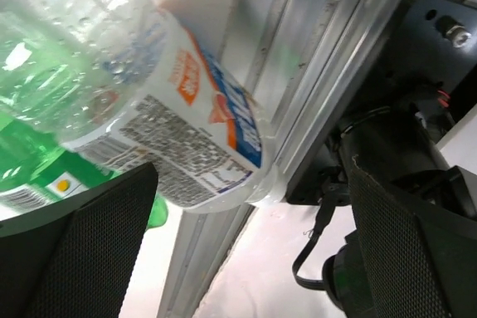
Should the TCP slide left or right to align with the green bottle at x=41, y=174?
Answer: That's left.
